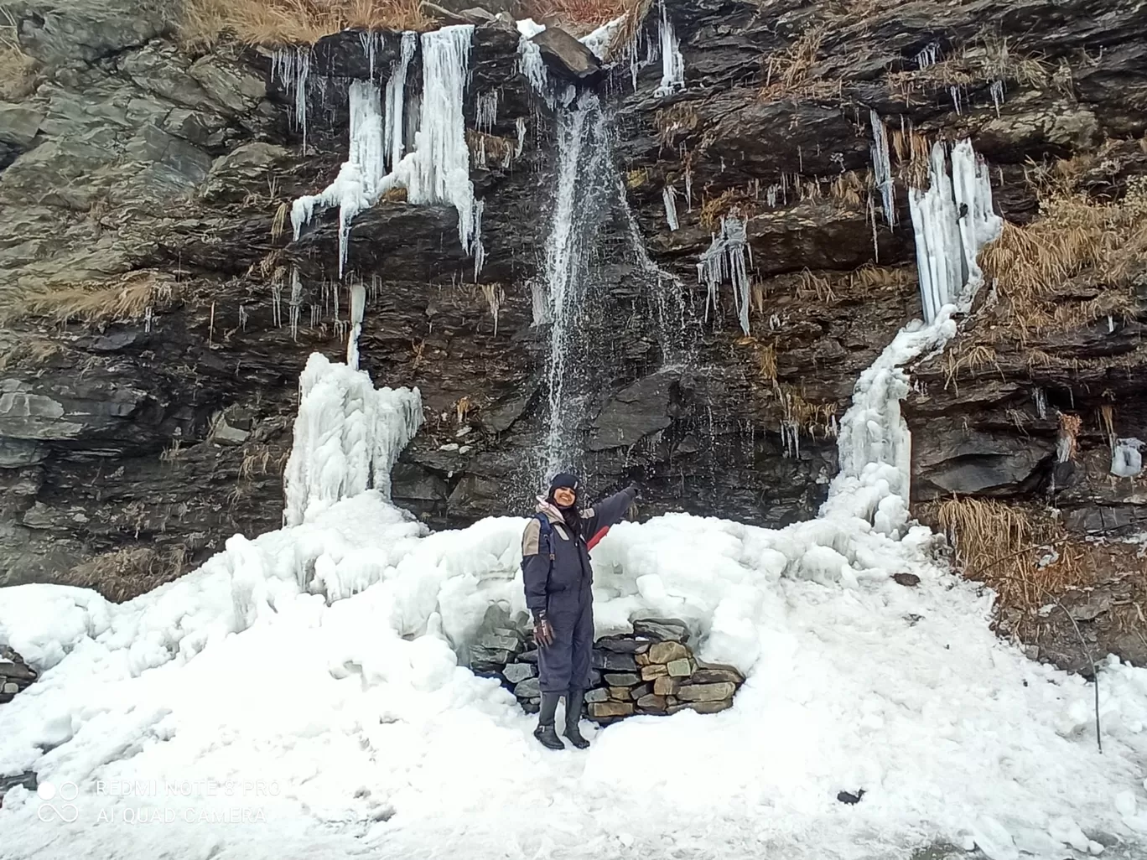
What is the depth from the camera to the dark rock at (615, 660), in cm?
530.5
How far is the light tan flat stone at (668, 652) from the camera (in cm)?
526.6
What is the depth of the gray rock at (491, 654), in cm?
549.6
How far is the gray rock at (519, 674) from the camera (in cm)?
539.5
